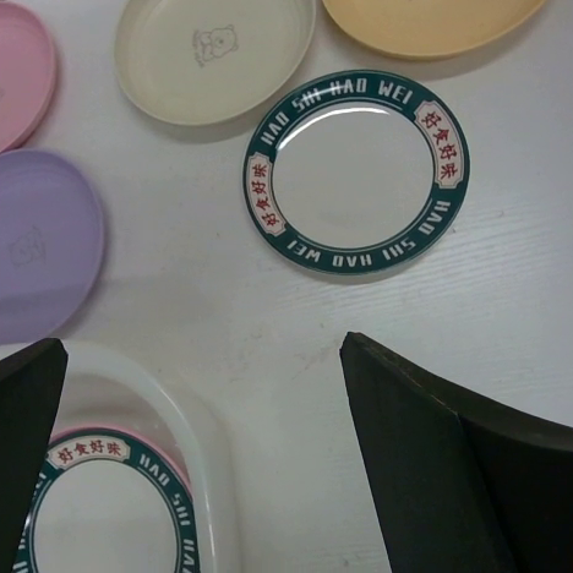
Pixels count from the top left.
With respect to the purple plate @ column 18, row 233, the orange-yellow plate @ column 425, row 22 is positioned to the right in the frame.
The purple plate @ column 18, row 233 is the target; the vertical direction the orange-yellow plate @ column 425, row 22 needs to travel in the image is down.
